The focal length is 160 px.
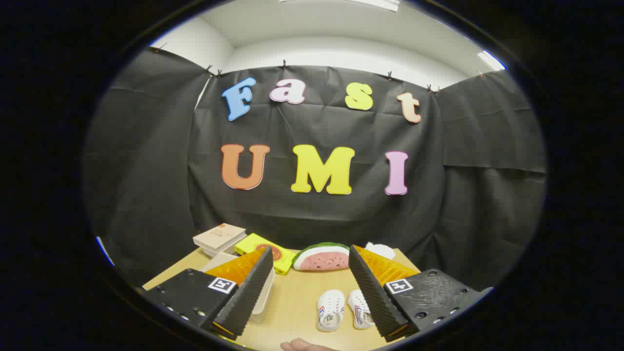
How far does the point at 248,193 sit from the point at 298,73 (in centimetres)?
97.8

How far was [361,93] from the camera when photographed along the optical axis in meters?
0.862

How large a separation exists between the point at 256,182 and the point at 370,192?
0.670 meters

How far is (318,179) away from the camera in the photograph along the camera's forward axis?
2.885 feet

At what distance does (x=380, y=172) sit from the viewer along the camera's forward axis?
0.882m

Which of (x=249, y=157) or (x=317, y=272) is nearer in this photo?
(x=317, y=272)

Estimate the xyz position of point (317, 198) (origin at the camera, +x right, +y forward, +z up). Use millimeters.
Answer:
(6, 883, -120)

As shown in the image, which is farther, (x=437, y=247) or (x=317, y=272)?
(x=437, y=247)

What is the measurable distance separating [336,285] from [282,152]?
0.808m

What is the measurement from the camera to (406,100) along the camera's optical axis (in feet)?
2.814

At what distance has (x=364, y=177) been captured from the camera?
0.884 metres

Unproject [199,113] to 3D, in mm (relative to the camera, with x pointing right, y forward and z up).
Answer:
(-860, 807, 555)

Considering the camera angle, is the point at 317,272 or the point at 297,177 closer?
the point at 317,272

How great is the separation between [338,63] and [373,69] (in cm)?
28.1

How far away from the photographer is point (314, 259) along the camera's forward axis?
1.918 ft

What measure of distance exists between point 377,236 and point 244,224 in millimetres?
844

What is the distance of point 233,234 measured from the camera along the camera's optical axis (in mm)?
626

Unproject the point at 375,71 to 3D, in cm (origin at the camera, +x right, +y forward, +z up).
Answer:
(45.1, 85.3, 94.5)

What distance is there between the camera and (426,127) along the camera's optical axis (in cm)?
85.6

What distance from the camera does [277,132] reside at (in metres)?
0.863

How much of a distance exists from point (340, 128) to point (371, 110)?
0.274 m
